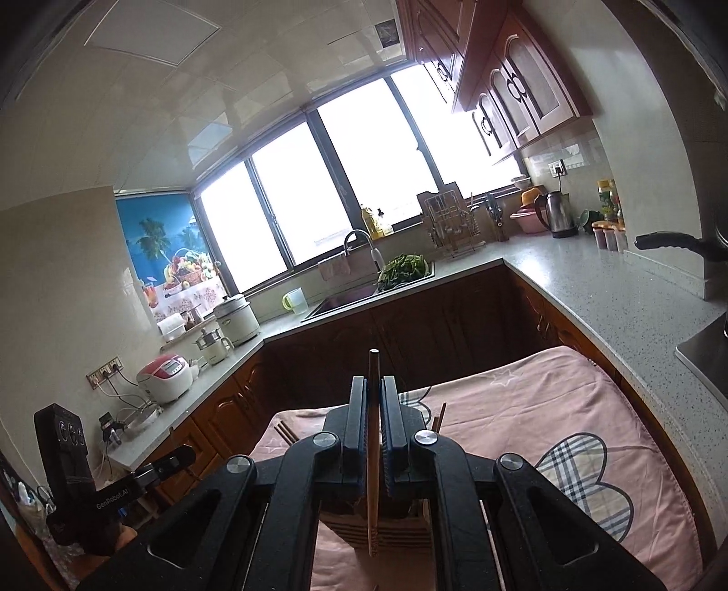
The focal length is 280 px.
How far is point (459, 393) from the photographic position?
1.860 feet

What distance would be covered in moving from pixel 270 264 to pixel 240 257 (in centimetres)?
35.6

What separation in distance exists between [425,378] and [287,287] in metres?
1.274

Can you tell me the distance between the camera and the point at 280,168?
6.689 feet

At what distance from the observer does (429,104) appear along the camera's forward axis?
1.640 meters

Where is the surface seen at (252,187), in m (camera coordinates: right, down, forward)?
(-1.022, -1.089, 2.120)

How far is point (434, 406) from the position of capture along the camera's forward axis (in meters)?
0.565

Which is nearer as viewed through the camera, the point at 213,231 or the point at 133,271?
the point at 133,271

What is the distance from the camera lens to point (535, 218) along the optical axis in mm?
1301

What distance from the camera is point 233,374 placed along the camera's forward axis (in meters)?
1.351

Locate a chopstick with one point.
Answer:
[373, 455]

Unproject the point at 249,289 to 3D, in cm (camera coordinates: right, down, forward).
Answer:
(-110.8, -20.6, 240.0)

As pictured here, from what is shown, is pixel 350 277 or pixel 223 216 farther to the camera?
pixel 223 216

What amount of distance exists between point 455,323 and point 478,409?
3.010 ft

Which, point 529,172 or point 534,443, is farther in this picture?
point 529,172

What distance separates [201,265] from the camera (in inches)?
85.22

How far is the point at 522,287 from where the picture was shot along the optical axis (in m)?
1.038

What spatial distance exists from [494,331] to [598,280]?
0.767 meters
